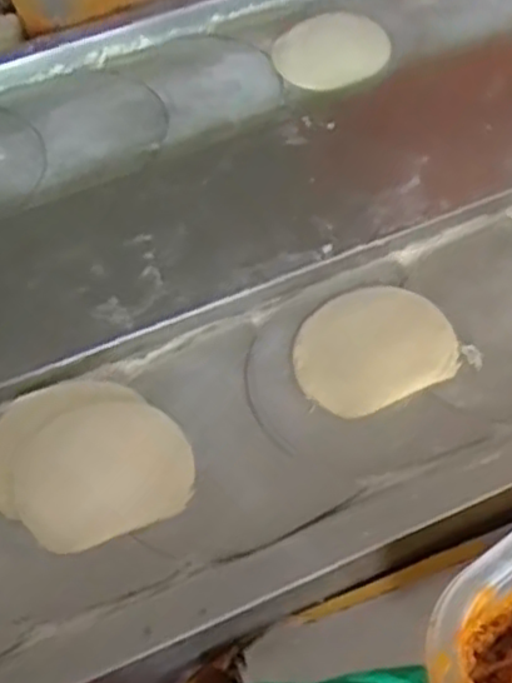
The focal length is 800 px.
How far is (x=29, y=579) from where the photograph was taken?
44.6cm

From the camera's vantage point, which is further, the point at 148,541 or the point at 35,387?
the point at 35,387

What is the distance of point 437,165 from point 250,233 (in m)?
0.14

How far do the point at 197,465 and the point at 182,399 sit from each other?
0.152 ft

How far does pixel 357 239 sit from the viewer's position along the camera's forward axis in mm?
536

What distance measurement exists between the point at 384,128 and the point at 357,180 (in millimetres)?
59

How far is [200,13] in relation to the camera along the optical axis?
2.293 feet

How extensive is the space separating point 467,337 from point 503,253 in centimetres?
7.3

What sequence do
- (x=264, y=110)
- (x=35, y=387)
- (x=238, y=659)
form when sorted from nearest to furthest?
(x=238, y=659) < (x=35, y=387) < (x=264, y=110)

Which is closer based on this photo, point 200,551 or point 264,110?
point 200,551

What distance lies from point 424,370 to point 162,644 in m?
0.22

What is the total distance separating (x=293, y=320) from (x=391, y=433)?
101mm

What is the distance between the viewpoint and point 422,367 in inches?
19.31

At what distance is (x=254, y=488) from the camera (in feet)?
1.51

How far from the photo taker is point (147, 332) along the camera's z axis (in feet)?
1.69

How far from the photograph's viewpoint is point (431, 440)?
46.6cm

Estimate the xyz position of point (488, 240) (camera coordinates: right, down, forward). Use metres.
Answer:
(0.160, -0.069, 0.538)

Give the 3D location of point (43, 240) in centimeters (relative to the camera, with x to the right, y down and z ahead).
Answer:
(-14.6, -7.0, 55.6)

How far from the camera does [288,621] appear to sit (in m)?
0.45

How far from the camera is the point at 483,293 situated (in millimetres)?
518

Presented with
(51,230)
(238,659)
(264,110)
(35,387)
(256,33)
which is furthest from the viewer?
(256,33)

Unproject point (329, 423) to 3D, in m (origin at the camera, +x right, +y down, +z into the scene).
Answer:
(0.045, 0.049, 0.479)
